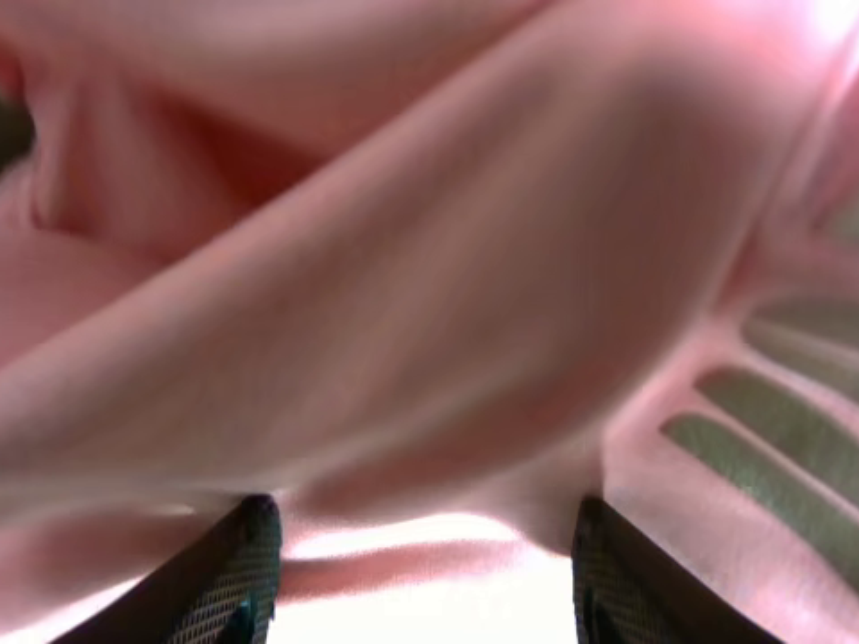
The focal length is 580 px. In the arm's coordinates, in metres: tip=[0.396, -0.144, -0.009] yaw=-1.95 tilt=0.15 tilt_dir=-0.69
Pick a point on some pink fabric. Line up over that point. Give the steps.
Pink fabric: pixel (339, 267)
Going straight down, the gripper lands at: (412, 515)
Gap right in the image: about -0.011 m
Gap up in the image: about 0.043 m
Image right, in the arm's axes = (cos(yaw), sin(yaw)) = (cos(-1.95), sin(-1.95)) = (-0.370, -0.929)
Image up, in the arm's axes = (-sin(yaw), cos(yaw)) = (0.929, -0.370)
Move = gap right * image right + gap up * image up = -0.011 * (-0.370, -0.929) + 0.043 * (0.929, -0.370) = (0.044, -0.006) m
New position = tip + move = (0.396, -0.144) + (0.044, -0.006) = (0.440, -0.150) m
Length of the move = sqrt(0.044^2 + (-0.006)^2) = 0.044 m
Lined up already (within 0.02 m)? 0.044 >= 0.02, so no
